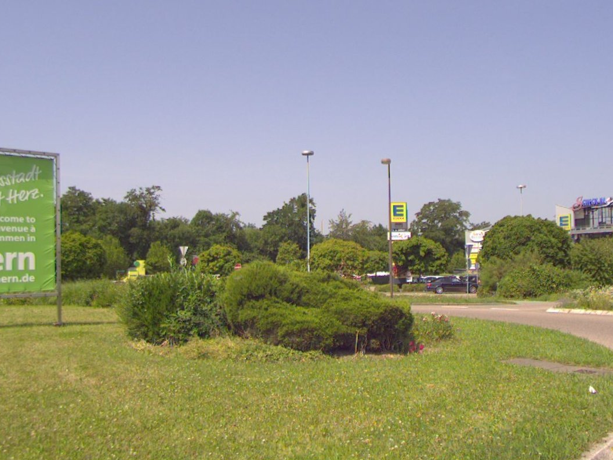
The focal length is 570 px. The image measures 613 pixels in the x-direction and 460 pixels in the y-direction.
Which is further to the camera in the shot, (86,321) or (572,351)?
(86,321)

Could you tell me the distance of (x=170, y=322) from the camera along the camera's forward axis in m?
9.69

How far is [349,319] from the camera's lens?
8.63m

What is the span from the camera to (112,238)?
77063 mm

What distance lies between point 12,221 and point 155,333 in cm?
372

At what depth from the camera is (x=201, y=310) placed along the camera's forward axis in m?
9.90

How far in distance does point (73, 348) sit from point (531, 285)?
32.4 meters

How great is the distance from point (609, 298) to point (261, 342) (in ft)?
65.5

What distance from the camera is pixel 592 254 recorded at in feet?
121

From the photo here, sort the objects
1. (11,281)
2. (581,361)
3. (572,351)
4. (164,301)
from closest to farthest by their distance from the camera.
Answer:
(581,361) → (572,351) → (164,301) → (11,281)

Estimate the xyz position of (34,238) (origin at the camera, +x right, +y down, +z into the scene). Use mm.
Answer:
(-5276, 170, 11018)

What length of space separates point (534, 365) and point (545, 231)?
3416 centimetres

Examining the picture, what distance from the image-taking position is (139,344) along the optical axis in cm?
913

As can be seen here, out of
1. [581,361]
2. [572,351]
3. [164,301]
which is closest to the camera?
[581,361]

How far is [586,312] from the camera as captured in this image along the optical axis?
20362mm

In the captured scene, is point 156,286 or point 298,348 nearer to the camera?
point 298,348

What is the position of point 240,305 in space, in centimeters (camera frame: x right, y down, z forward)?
(-102, 113, 886)

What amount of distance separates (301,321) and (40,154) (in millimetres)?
6489

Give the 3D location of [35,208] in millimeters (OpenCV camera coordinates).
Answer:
(-5248, -396, 11038)

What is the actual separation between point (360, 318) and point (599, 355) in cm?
348

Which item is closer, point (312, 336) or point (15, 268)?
point (312, 336)

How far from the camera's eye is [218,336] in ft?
28.7

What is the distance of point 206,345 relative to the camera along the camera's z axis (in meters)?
8.37
